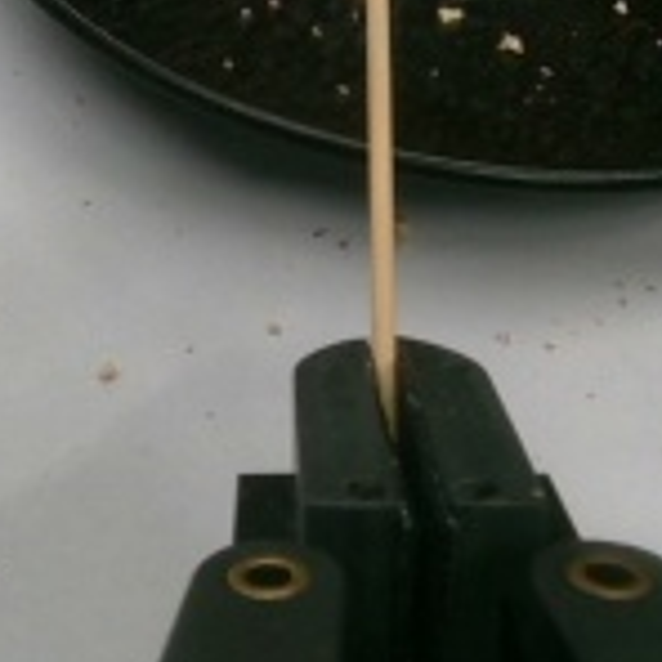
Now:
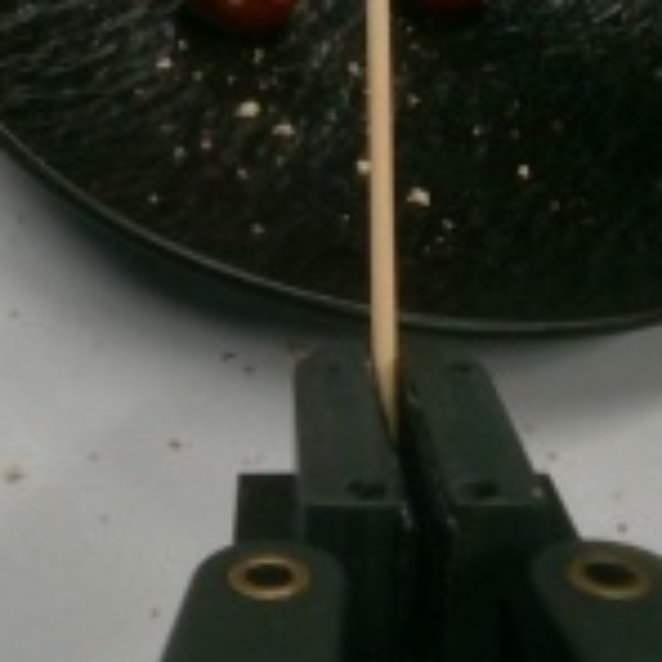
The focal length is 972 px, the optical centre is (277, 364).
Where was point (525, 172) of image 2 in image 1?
[623, 8]
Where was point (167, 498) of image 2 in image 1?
[273, 388]
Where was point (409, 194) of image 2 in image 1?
[499, 42]
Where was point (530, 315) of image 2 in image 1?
[653, 162]
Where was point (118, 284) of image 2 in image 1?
[193, 163]
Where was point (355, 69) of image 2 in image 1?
out of view
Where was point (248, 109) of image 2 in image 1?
out of view
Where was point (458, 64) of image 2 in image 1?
out of view
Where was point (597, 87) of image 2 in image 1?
out of view
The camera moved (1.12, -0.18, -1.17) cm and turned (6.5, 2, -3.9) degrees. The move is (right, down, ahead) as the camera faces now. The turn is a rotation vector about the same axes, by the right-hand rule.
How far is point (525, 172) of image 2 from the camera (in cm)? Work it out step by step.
In image 1: (623, 8)
Lens distortion: small
With the camera's turn undone = (623, 8) rotated by (-6.5, -2, 3.9) degrees = (593, 154)
Shift in x = 593 - 525 = 68 px
Pixels from centre = 593 - 277 = 316 px
Depth = (focal length * move right - pixels from centre * move ahead) / shift = (972 * 1.12 - 316 * (-1.17)) / 68 = (1088.64 - (-369.72)) / 68 = 1458.36 / 68 = 21.4 cm
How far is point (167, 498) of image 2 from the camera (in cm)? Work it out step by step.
In image 1: (273, 388)
Lens distortion: small
With the camera's turn undone = (273, 388) rotated by (-6.5, -2, 3.9) degrees = (233, 498)
Shift in x = 233 - 167 = 66 px
Pixels from centre = 233 - 277 = -44 px
Depth = (focal length * move right - pixels from centre * move ahead) / shift = (972 * 1.12 - (-44) * (-1.17)) / 66 = (1088.64 - 51.48) / 66 = 1037.16 / 66 = 15.7 cm
